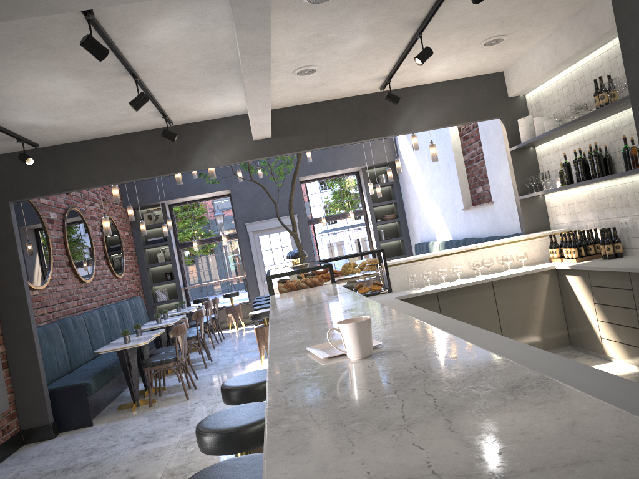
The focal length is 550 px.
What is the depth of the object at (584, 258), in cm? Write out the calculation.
Edges: (563, 261), (601, 256)
True span ≈ 37.5 cm
Apparent span = √((601 - 563)² + (261 - 256)²) = 38 px
Depth = focal length · true span / apparent span = 550 · 37.5 / 38 = 542.8 cm
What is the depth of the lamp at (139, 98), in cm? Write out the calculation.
Edges: (135, 79), (148, 100)
True span ≈ 19.3 cm
Apparent span = √((148 - 135)² + (100 - 79)²) = 25 px
Depth = focal length · true span / apparent span = 550 · 19.3 / 25 = 424.6 cm
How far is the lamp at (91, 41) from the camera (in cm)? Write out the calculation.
Edges: (86, 19), (108, 54)
True span ≈ 23.4 cm
Apparent span = √((108 - 86)² + (54 - 19)²) = 41 px
Depth = focal length · true span / apparent span = 550 · 23.4 / 41 = 313.9 cm
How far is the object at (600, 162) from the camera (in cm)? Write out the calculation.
Edges: (595, 142), (600, 177)
True span ≈ 31.2 cm
Apparent span = √((600 - 595)² + (177 - 142)²) = 35 px
Depth = focal length · true span / apparent span = 550 · 31.2 / 35 = 490.3 cm
